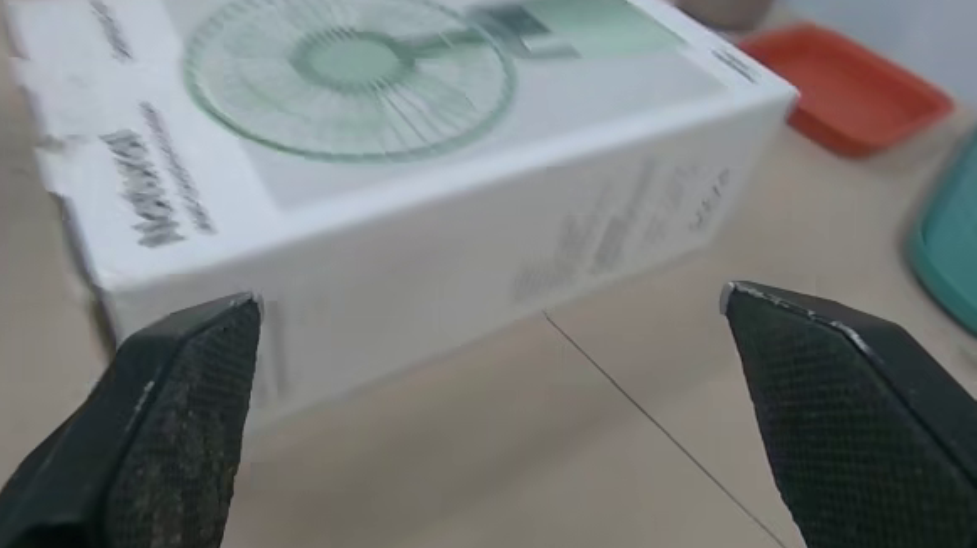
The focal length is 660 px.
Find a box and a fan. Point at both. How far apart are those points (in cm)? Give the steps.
Box: pixel (414, 147), depth ≈ 18.4 cm
Fan: pixel (325, 71), depth ≈ 20.4 cm
Difference across the image ≈ 3.9 cm
Depth difference = 20.4 - 18.4 = 2.0 cm
Distance = √(difference across the image² + depth difference²) = √(3.9² + 2.0²) = 4.4 cm
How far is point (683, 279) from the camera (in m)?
0.287
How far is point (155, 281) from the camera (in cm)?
14.6
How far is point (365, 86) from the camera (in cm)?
20.1
